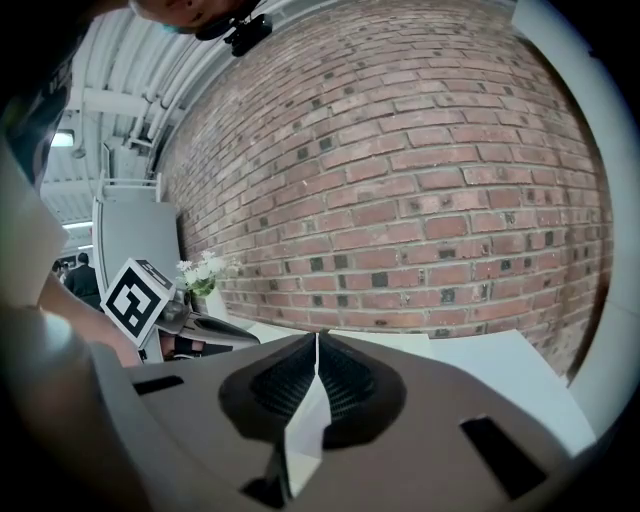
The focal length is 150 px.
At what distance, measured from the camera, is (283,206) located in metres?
0.48

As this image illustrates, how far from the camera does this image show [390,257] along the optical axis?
36.5 cm

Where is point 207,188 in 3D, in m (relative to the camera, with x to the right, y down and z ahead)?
(-0.603, -0.373, 0.658)

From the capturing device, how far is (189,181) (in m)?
0.75

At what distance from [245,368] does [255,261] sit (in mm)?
557

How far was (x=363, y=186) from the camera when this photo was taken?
36.4 cm

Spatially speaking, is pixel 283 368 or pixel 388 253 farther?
pixel 388 253

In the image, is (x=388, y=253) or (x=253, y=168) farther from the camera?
(x=253, y=168)

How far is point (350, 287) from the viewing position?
0.42 metres

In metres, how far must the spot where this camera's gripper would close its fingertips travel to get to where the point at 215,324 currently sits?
0.17

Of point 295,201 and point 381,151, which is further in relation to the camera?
point 295,201

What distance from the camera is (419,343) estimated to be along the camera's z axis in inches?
10.23

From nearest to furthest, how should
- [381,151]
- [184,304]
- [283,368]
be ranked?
[283,368] → [184,304] → [381,151]

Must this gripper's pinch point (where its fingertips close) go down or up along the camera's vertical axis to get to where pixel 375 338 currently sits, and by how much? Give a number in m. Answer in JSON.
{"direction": "down", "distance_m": 0.138}

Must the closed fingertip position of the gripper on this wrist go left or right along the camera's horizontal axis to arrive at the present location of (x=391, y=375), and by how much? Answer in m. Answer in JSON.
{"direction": "right", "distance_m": 0.037}

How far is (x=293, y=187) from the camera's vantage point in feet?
1.47

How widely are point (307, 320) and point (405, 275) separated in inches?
13.62

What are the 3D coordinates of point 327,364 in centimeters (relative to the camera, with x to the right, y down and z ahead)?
(0.5, 7.1, 8.9)

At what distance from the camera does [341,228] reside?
0.41 meters

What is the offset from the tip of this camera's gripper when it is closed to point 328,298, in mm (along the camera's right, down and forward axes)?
(33, 72, 348)

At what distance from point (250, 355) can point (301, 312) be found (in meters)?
0.46

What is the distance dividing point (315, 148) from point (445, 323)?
622mm

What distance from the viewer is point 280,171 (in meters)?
0.46

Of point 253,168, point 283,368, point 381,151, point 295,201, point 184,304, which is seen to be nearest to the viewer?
point 283,368

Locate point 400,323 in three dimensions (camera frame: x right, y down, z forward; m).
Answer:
(0.223, 0.182, 0.372)

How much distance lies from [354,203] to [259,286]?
1.527 feet

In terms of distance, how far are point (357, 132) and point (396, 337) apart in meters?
0.54
